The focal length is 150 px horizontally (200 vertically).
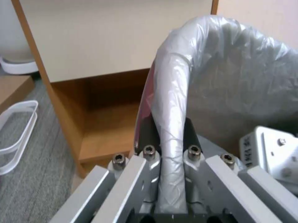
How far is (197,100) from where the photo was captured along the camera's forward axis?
158 mm

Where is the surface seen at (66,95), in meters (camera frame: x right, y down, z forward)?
(-0.233, -0.033, 0.428)

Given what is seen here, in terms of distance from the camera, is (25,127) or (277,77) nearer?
(277,77)

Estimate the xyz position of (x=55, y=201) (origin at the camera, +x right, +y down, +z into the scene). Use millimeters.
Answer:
(-291, 209, 467)

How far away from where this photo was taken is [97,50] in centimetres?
32.5

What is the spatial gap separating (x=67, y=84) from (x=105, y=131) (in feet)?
0.560

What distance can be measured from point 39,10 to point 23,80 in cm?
74.1

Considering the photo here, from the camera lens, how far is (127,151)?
488 millimetres

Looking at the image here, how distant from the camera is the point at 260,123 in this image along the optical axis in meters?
0.171

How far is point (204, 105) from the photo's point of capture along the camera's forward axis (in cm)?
16.3

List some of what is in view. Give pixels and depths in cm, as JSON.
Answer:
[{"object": "garbage bag", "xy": [235, 71], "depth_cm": 12.8}]

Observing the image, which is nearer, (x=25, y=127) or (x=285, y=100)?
(x=285, y=100)

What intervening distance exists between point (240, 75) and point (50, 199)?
22.31 inches

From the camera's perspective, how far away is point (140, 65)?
1.177ft

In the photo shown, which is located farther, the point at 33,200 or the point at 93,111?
the point at 93,111

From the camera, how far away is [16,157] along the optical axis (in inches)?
21.85

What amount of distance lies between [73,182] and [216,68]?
1.737 feet

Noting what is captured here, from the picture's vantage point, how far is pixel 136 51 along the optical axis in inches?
13.39
